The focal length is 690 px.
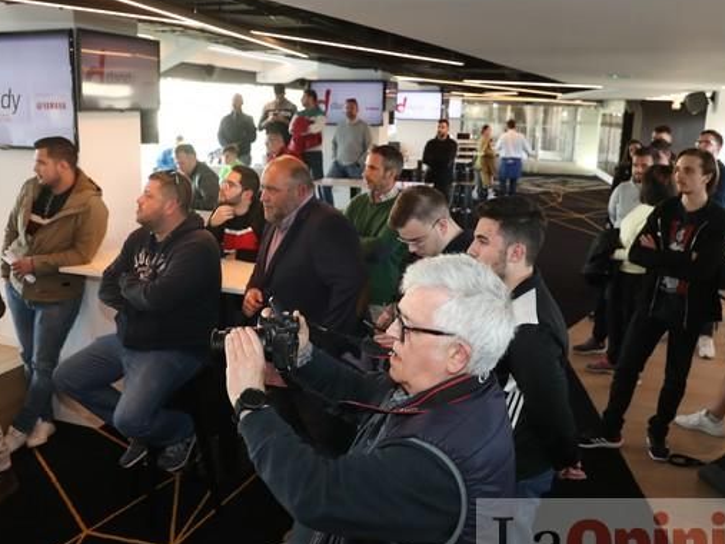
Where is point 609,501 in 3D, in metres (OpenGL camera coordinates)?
(1.27, -1.18, -3.62)

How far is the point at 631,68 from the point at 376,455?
7.86 meters

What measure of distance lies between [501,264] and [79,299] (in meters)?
2.70

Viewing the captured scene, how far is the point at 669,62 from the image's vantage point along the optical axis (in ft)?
22.3

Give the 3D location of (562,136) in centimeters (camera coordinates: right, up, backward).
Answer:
(761, 516, -2665)

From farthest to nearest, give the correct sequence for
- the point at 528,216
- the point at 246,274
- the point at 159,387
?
the point at 246,274, the point at 159,387, the point at 528,216

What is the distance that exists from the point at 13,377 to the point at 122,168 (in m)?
1.52

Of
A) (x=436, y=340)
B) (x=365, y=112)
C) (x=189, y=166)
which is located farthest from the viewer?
(x=365, y=112)

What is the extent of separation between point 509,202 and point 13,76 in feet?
11.0

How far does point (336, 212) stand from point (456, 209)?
29.6 feet

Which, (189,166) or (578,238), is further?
(578,238)

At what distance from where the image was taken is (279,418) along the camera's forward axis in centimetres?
152

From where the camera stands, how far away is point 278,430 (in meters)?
1.47

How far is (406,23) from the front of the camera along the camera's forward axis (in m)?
4.50

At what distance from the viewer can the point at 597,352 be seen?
19.2 ft

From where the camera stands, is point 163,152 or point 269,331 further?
point 163,152

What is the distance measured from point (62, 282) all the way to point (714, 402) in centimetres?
414

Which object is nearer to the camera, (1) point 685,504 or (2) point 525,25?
(1) point 685,504

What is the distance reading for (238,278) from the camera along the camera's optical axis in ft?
12.7

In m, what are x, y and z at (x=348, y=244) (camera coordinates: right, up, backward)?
(-0.07, 0.13, -3.10)

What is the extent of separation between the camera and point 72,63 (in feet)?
13.2

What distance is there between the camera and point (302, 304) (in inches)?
123

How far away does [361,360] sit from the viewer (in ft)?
10.1
